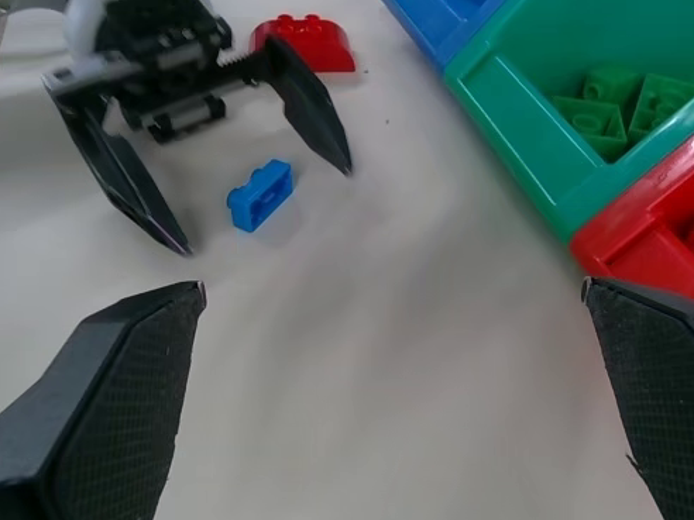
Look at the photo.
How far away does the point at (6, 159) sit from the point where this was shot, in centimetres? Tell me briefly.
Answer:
The point at (6, 159) appears at a camera distance of 27.3cm.
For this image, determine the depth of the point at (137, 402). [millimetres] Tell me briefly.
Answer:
Along the camera's viewing axis, the point at (137, 402) is 74mm out.
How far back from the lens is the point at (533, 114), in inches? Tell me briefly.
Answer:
Measured from the camera, the point at (533, 114) is 8.7in away.
